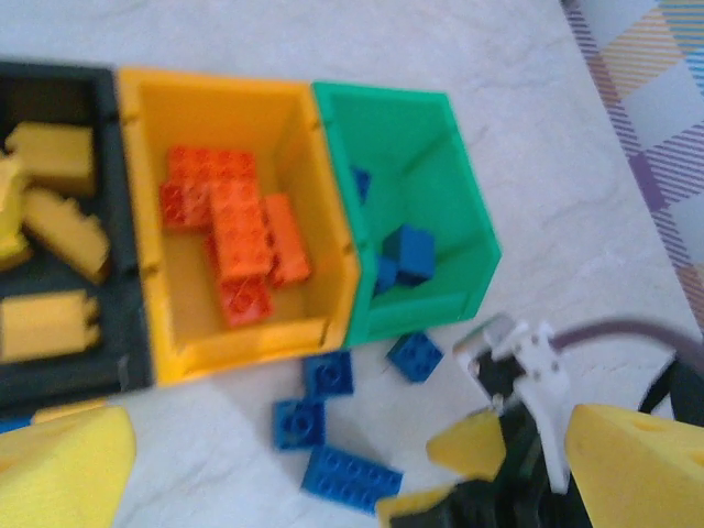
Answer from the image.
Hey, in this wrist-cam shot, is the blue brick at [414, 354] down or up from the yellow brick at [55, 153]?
Down.
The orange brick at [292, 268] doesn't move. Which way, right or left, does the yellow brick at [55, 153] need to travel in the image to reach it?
Right.
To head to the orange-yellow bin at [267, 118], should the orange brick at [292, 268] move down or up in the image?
Up.
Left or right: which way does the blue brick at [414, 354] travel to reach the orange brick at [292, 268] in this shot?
Left.
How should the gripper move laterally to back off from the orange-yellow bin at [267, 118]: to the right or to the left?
Right.
